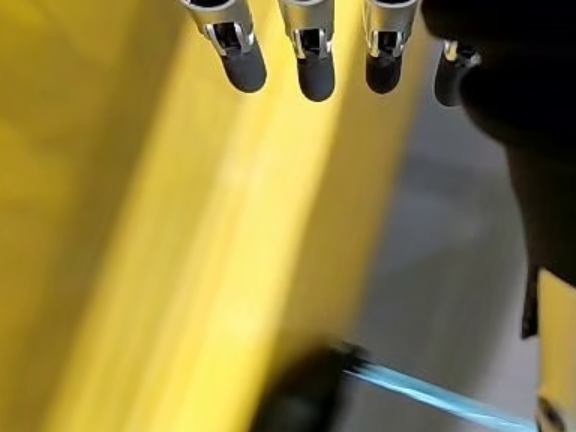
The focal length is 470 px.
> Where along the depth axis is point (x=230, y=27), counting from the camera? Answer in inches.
5.3 inches.
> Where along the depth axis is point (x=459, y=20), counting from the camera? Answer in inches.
2.0 inches.
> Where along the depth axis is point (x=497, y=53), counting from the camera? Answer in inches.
1.9 inches.
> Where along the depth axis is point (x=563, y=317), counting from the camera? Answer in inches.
2.2 inches.
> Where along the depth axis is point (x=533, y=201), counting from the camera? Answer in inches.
2.1 inches.
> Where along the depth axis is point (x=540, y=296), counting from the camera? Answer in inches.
2.4 inches.
